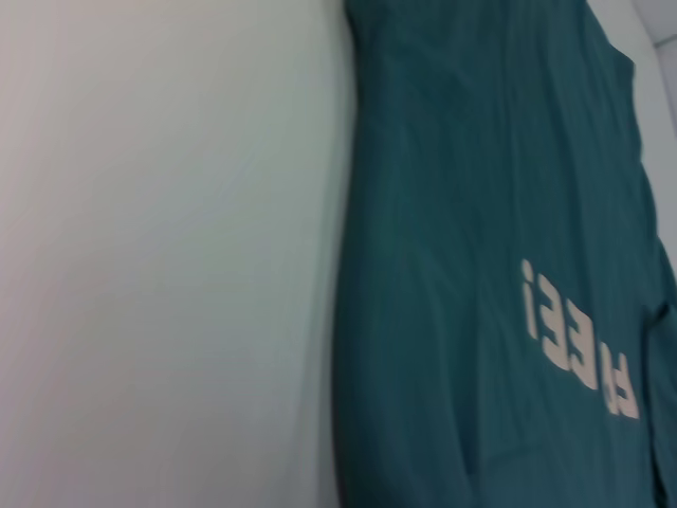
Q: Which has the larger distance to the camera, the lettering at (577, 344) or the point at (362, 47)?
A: That would be the lettering at (577, 344).
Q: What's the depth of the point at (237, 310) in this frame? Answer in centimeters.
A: The point at (237, 310) sits about 19.0 cm away.
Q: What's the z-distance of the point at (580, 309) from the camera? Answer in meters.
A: About 0.426 m.
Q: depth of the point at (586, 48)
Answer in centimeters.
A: Depth: 66.2 cm.
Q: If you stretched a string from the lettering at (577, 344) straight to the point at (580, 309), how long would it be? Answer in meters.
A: Somewhere around 0.033 m.
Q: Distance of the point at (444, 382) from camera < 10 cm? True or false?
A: False.
